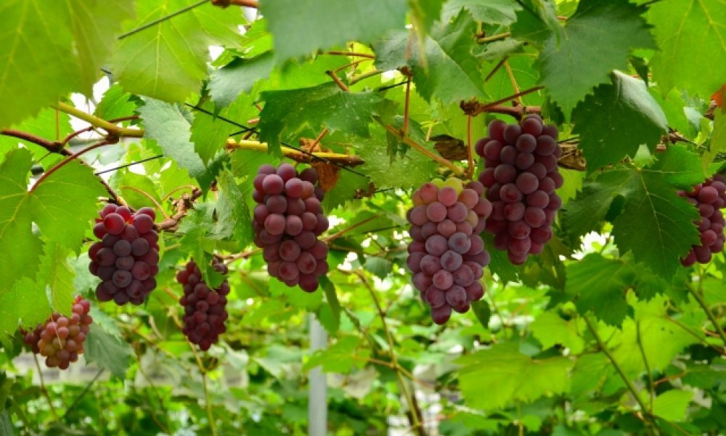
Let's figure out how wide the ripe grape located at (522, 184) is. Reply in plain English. I'd say 0.3 feet.
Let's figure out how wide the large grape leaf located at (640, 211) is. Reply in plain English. I'd say 0.6 feet.
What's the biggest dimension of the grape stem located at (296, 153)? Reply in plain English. It's 0.6 feet long.
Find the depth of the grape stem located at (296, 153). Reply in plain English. Around 5.1 feet.
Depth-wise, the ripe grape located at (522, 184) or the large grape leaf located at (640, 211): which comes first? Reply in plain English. The closer one is the ripe grape.
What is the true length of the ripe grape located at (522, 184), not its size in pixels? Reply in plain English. Estimated 0.6 feet.
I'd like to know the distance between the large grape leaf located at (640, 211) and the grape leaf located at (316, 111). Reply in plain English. Around 1.7 feet, point to point.
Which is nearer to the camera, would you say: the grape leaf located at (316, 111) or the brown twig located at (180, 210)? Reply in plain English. Going with the grape leaf.
